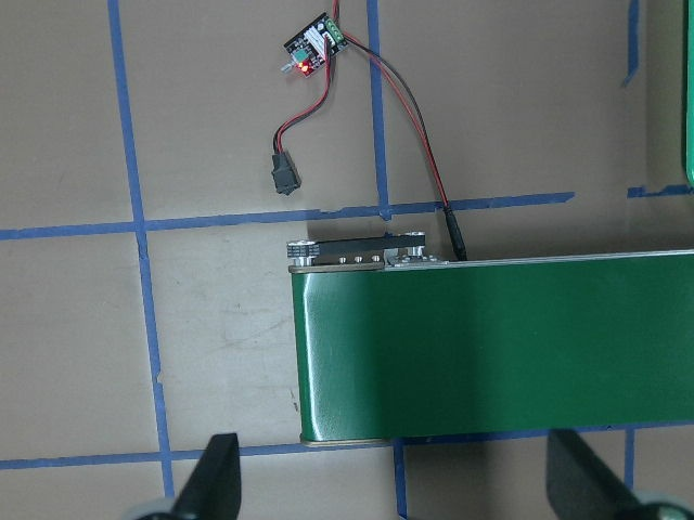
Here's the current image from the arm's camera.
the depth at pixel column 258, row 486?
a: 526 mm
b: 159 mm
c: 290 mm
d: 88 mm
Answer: a
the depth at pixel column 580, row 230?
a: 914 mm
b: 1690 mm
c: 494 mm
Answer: c
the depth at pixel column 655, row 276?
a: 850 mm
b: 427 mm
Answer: b
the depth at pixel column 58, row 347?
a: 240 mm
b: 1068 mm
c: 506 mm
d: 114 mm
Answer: c
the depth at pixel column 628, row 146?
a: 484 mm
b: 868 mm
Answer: a
